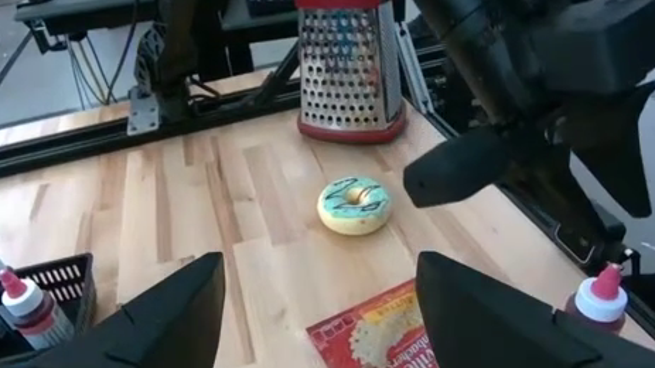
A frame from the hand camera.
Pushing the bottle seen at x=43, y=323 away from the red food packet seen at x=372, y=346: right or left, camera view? left
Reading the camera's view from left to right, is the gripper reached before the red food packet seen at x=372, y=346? yes
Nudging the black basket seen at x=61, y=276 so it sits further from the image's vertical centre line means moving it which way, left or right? left
